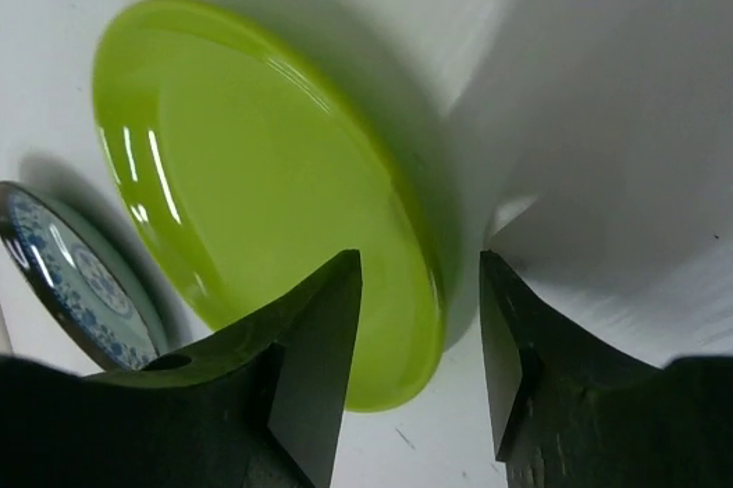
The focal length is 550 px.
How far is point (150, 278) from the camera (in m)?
0.29
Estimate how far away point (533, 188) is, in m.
0.13
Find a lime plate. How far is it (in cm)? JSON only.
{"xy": [252, 175], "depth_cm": 18.4}
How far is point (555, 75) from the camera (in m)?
0.12
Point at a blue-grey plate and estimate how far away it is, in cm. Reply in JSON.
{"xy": [75, 273], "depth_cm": 34.1}
